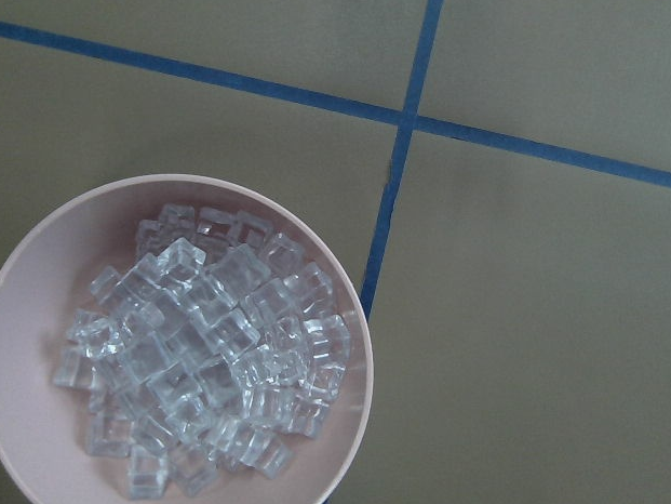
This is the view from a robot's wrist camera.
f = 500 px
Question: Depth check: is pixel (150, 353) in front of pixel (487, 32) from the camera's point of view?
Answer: Yep

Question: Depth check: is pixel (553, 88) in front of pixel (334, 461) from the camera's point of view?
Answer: Nope

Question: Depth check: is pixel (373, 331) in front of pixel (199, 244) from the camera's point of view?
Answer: Nope

